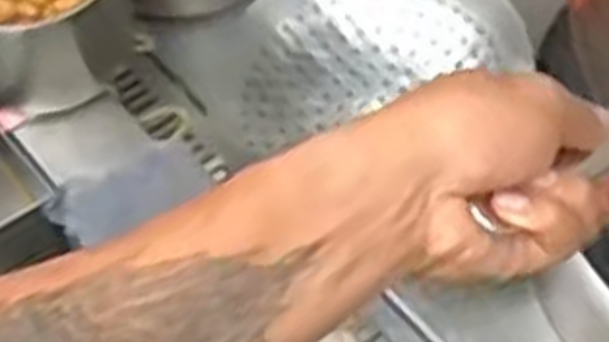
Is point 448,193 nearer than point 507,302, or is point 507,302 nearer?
point 448,193

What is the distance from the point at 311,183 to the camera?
0.452 meters

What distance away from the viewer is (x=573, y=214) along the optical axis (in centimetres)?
48.8

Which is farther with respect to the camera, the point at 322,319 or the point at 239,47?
the point at 239,47

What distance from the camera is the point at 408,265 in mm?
470

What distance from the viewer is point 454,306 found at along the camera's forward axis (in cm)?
92.1

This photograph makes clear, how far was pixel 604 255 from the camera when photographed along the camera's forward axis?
0.808 meters

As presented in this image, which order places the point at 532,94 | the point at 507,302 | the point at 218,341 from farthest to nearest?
1. the point at 507,302
2. the point at 532,94
3. the point at 218,341

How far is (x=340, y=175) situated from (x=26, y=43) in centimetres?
48.4

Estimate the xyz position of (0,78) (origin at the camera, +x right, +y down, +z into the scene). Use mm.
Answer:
(-214, -65, 904)

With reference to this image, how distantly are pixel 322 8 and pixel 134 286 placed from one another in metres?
0.587

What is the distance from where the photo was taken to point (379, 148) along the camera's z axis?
18.08 inches

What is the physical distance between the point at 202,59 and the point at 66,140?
12.8 cm

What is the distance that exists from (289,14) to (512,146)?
1.733 feet

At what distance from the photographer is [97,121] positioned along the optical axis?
3.172 ft

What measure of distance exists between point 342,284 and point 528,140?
3.43 inches

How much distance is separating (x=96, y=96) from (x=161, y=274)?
1.812 ft

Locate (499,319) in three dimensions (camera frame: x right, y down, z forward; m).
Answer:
(0.136, 0.104, 0.922)

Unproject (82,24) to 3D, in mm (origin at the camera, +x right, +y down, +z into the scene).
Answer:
(-154, -101, 891)

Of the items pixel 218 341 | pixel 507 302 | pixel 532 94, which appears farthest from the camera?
pixel 507 302

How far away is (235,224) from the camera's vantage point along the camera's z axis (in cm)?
44.0

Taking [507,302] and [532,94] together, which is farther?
[507,302]

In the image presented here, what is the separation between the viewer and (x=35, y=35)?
0.878 meters
